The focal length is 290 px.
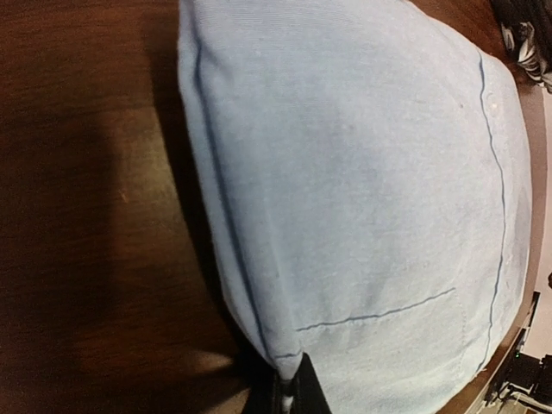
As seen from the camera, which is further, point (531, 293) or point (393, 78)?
point (531, 293)

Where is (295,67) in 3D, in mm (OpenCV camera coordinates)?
(4, -45, 81)

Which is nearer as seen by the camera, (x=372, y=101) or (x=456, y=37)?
(x=372, y=101)

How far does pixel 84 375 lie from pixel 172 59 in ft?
0.298

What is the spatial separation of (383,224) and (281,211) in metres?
0.044

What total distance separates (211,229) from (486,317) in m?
0.236

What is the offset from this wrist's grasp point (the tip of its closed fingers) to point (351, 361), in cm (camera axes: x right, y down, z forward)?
(2.6, 0.5, 1.0)

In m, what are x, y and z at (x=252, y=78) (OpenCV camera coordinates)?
(-0.009, -0.038, 0.074)

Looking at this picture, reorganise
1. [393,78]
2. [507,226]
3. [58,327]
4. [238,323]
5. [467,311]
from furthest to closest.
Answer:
[507,226]
[467,311]
[393,78]
[238,323]
[58,327]

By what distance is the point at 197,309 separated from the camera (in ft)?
0.255

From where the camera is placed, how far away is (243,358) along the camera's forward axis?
88mm

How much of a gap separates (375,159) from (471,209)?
9.4 centimetres

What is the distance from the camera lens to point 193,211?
7.5 centimetres

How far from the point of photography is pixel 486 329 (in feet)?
0.654

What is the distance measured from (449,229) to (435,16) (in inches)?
5.08

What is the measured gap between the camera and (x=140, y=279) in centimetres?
6.8

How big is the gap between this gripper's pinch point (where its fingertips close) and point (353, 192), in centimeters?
6.5

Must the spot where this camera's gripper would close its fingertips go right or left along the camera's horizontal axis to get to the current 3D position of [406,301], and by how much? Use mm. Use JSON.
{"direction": "right", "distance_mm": 53}

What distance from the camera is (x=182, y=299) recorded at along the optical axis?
2.96 inches

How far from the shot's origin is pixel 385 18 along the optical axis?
0.101m

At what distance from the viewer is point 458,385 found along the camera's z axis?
0.608 ft

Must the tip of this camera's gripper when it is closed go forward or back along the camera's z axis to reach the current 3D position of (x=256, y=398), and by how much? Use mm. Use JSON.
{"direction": "back", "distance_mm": 29}

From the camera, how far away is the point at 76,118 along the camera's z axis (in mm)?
55

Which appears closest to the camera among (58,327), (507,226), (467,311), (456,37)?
(58,327)

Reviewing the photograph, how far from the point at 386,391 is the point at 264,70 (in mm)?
148

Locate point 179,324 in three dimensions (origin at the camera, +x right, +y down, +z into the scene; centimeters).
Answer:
(-3.0, 3.1, 7.5)

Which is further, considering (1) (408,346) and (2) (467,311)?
(2) (467,311)
